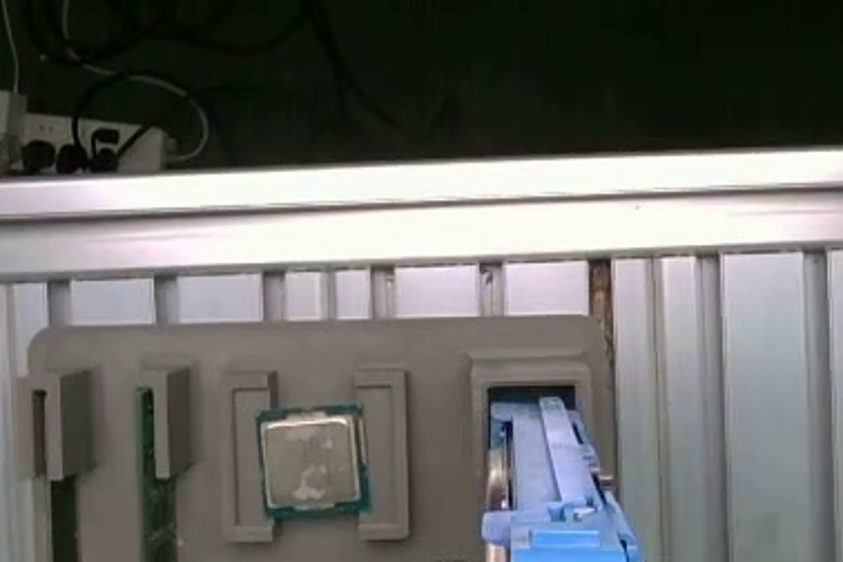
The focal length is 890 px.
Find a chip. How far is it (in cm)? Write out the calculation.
Location: (313, 462)
Edges: (308, 408), (318, 514)
Span in pixels = √((318 - 308)² + (514 - 408)²) = 106 px
Real span ≈ 3.7 cm
Distance from the camera = focal length × real span / span in pixels = 890 × 3.7 / 106 = 31.1 cm
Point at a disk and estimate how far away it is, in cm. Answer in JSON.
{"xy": [554, 480], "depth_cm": 18.3}
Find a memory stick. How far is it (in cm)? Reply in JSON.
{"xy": [154, 547], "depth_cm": 29.7}
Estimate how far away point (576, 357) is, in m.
0.305
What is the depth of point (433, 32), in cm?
115.5
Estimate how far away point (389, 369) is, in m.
0.310
